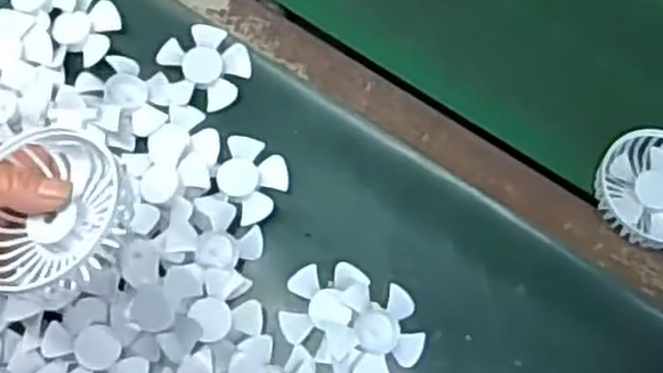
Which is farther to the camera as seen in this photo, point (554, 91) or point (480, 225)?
point (554, 91)

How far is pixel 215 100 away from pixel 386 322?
0.226 meters

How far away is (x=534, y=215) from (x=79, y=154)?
0.358 m

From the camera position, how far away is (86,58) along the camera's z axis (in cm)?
68.4

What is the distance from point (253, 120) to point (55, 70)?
0.166 metres

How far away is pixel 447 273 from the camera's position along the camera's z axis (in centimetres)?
63.6

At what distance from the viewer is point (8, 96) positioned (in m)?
0.658

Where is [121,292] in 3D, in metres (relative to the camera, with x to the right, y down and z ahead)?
(-0.155, 0.078, 0.617)

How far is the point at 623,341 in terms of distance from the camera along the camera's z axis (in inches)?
24.21

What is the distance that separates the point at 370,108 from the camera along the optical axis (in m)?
0.683

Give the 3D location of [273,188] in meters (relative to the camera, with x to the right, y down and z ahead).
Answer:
(-0.046, 0.002, 0.655)

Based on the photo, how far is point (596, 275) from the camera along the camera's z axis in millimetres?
627

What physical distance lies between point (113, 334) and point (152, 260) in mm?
60

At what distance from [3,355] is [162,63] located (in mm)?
255

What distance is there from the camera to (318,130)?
2.183 feet

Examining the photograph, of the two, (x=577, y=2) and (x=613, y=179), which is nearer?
(x=613, y=179)

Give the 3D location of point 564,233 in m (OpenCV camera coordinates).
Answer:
(0.183, 0.037, 0.648)

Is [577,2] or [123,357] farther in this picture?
[577,2]

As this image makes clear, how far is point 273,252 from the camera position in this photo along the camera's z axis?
64.4 cm

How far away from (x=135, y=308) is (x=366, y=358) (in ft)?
0.566

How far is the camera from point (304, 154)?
26.16 inches
